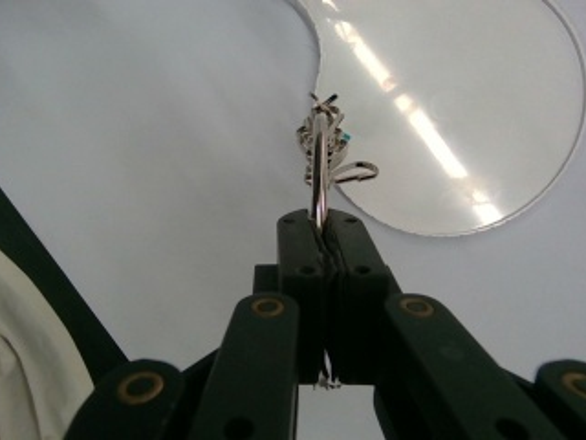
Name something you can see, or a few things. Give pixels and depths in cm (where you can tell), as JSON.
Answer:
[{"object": "white round base plate", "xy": [462, 110], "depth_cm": 26.5}, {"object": "ring", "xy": [319, 151]}]

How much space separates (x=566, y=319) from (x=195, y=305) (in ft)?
0.880

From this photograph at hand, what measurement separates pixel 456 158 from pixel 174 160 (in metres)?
0.199

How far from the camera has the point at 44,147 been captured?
0.307m

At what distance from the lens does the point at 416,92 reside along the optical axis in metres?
0.266

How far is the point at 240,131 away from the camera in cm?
28.7

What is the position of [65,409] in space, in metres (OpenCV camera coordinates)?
(-0.236, 0.197, 0.404)

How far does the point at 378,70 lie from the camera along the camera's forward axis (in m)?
0.266

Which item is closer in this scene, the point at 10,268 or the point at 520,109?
the point at 520,109

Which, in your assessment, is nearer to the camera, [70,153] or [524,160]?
[524,160]

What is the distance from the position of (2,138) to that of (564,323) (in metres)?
0.444

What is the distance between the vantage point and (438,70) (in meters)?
0.264

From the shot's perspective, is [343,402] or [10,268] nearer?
[343,402]

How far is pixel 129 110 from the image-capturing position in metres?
0.295

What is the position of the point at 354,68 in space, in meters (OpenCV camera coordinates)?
(0.041, -0.101, 0.266)

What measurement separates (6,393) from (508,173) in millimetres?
475

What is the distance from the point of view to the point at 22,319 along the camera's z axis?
395 mm

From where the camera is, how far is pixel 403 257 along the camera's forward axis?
28.6 cm
